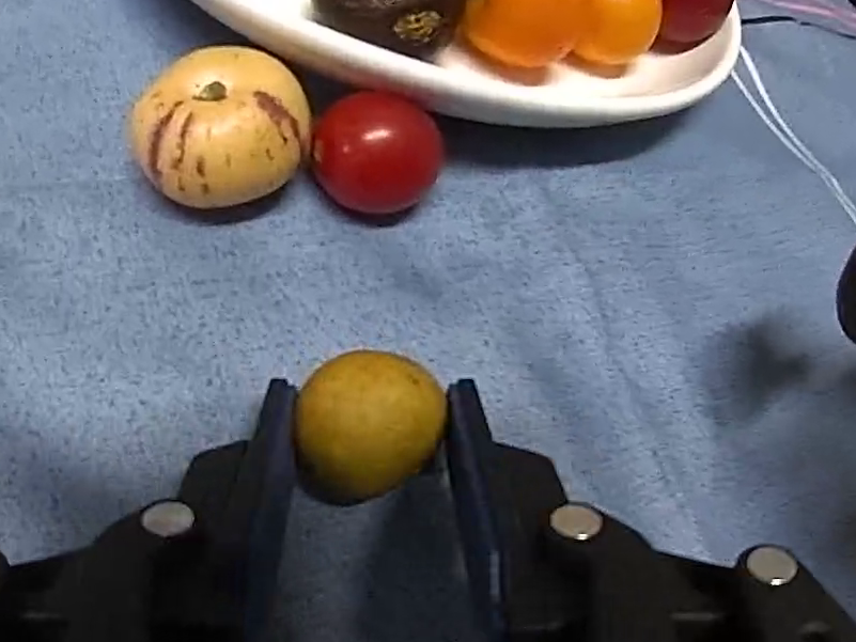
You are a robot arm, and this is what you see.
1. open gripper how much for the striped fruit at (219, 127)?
4.1 cm
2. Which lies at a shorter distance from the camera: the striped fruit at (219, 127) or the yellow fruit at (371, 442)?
the yellow fruit
